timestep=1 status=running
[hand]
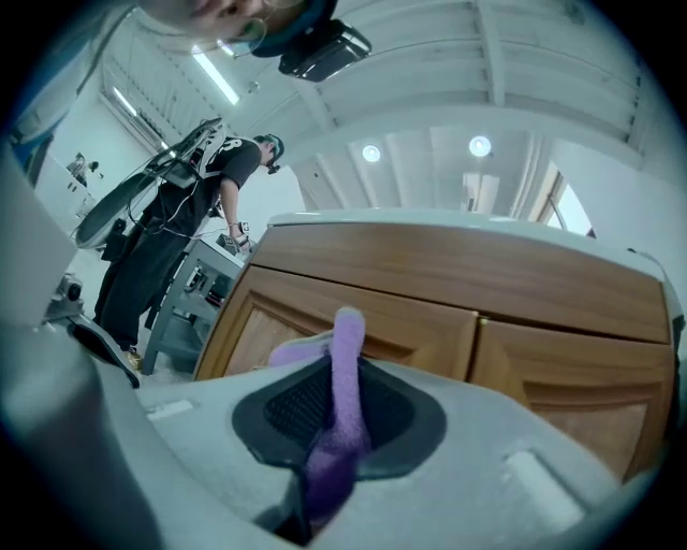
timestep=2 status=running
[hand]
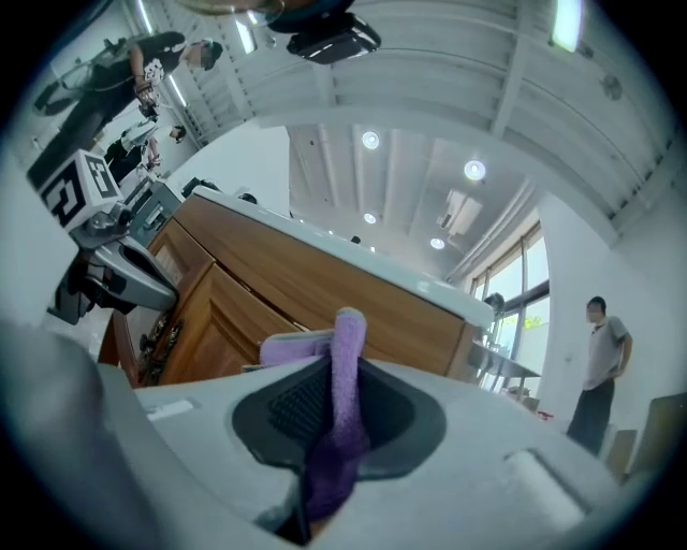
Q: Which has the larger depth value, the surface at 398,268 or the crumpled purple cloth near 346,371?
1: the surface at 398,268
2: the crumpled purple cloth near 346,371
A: 1
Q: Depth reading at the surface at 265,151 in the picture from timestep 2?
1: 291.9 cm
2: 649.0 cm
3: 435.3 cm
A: 1
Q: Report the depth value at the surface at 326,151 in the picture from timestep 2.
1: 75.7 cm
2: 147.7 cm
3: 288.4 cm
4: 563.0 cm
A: 4
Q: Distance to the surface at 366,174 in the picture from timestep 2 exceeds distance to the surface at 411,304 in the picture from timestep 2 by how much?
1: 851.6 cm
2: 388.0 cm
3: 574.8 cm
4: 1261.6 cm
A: 3
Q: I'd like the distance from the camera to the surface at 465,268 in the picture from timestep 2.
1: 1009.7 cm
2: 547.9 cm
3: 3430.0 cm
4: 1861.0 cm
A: 2
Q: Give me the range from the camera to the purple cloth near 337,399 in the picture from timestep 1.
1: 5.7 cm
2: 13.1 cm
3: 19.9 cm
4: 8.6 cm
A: 4
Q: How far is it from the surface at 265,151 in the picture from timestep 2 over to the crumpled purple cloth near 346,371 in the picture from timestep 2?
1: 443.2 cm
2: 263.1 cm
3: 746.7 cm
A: 1
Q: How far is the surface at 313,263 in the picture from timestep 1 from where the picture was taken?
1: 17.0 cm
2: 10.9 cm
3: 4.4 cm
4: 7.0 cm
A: 1
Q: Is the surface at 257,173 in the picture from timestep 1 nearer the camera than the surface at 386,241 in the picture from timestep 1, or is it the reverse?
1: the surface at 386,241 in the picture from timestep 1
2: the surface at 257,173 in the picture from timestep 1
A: 1
